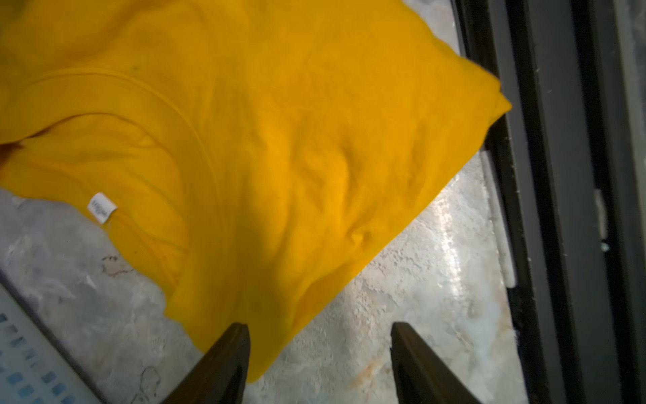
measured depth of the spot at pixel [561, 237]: 13.0 cm
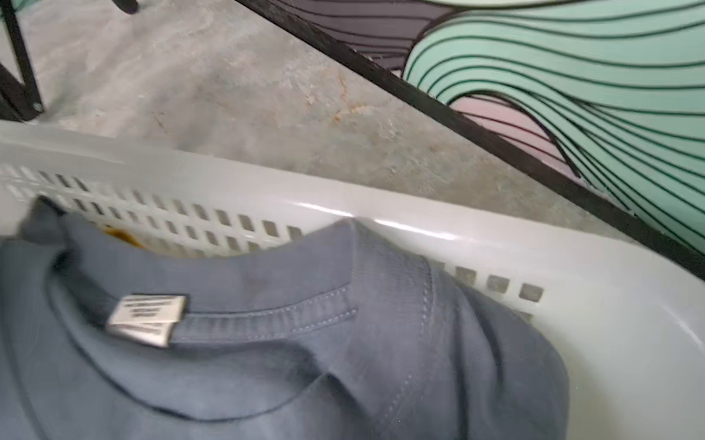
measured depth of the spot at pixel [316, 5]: 37.1 cm
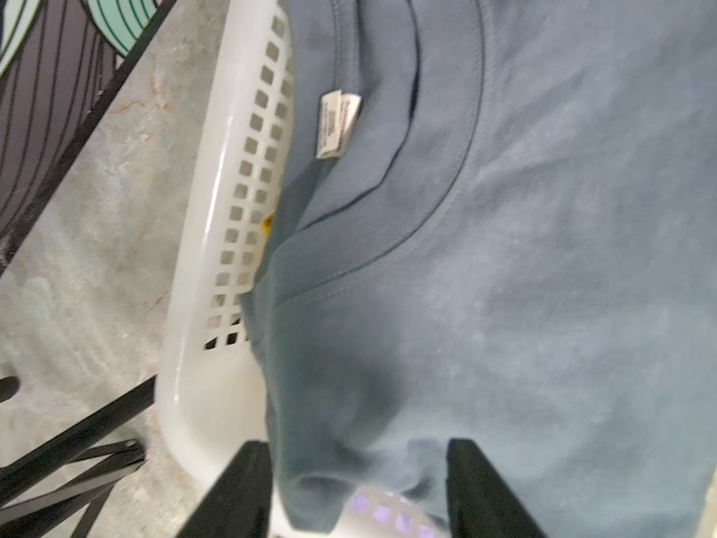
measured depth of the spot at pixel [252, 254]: 19.3 cm
